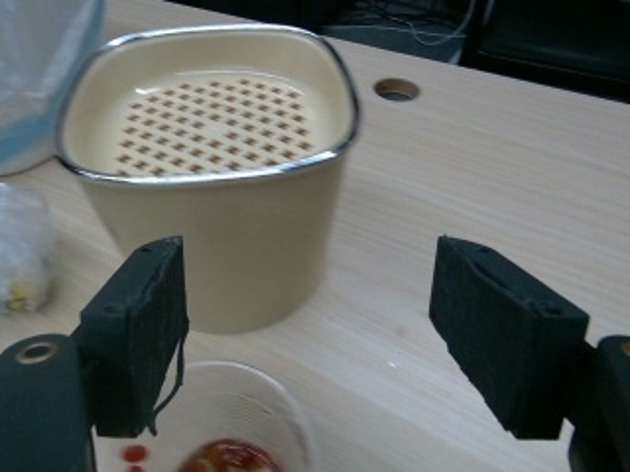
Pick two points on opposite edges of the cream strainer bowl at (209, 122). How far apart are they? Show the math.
True size ≈ 13.9 cm
Edge pixels: (58, 132), (333, 200)
Size in the image = √((333 − 58)² + (200 − 132)²) = 283 px
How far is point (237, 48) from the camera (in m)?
0.26
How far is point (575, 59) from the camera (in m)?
0.94
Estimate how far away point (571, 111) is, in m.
0.42
